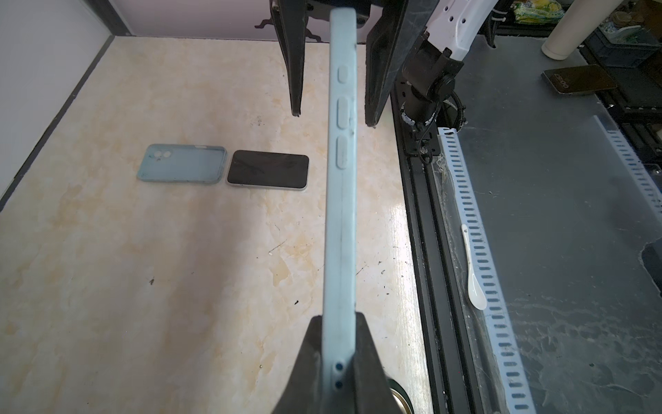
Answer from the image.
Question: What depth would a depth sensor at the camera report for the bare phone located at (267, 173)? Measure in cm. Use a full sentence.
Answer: Looking through the camera, the bare phone located at (267, 173) is about 43.4cm away.

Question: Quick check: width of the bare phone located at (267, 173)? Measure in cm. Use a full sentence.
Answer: To grasp the bare phone located at (267, 173), the gripper must open about 6.7cm.

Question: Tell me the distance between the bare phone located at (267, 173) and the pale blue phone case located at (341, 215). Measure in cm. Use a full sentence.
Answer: The distance of the bare phone located at (267, 173) from the pale blue phone case located at (341, 215) is about 38.2cm.

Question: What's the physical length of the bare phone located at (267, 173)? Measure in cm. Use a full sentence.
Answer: Judging from the image, the bare phone located at (267, 173) is about 14.7cm long.

